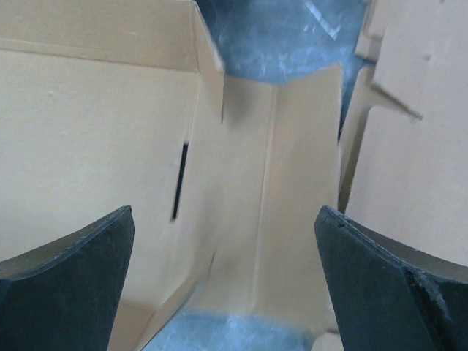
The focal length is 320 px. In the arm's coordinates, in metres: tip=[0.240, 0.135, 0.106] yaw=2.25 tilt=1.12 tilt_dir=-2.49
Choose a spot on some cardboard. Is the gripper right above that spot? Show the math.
Cardboard: at (444, 191)
Where the gripper would land: (218, 226)
Offset right in the image ≈ 0.182 m
Offset up in the image ≈ 0.027 m
Image right, in the arm's axes = (cos(yaw), sin(yaw)) = (cos(2.25), sin(2.25)) = (-0.628, 0.778)
Image up, in the arm's axes = (-sin(yaw), cos(yaw)) = (-0.778, -0.628)
Move = offset right · image right + offset up · image up = 0.182 · (-0.628, 0.778) + 0.027 · (-0.778, -0.628) = (-0.135, 0.125) m
Target = tip + move = (0.240, 0.135) + (-0.135, 0.125) = (0.105, 0.260) m
Distance to move = √((-0.135)² + 0.125²) = 0.184 m
Lined up (within 0.02 m)? 0.184 ≥ 0.02, so no
